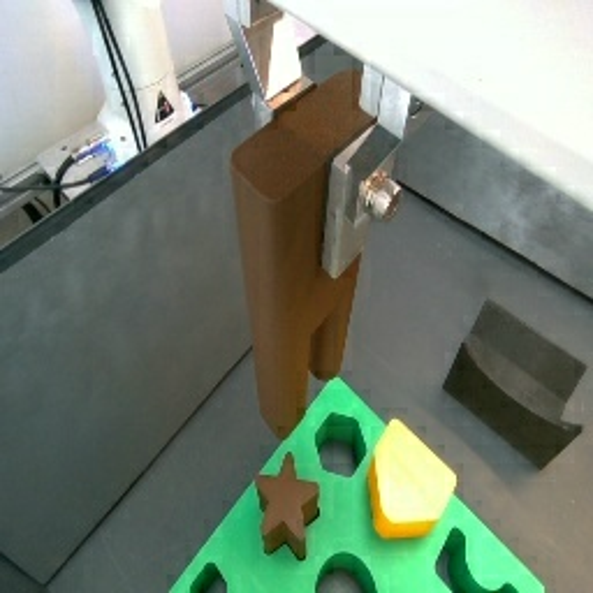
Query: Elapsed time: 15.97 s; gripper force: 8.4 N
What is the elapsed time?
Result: The elapsed time is 15.97 s.
Query: How far is it from the yellow block seen at x=413, y=482 over to the green board seen at x=232, y=552? I need it in inches. Leave out the unit.
Result: 6.5
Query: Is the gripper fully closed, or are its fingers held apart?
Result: Its fingers are held apart, with a brown piece between them.
Query: Which has more distance from the camera: the surface at x=279, y=179 or the dark star-shaped peg seen at x=288, y=506?
Result: dark star-shaped peg seen at x=288, y=506
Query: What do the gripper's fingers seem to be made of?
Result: The gripper's fingers seem to be made of metal.
Query: depth from camera for the yellow block seen at x=413, y=482
I need it in inches. Leave out the unit.
Result: 11.6
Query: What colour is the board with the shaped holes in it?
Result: The board with the shaped holes is green.
